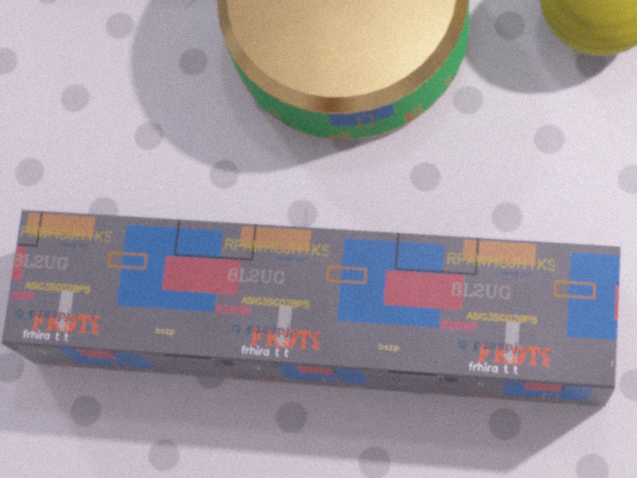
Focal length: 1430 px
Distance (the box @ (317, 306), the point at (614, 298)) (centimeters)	9.1
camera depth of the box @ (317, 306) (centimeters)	44.5
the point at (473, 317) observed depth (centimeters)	43.9
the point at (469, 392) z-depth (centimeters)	46.0
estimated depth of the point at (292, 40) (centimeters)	47.2
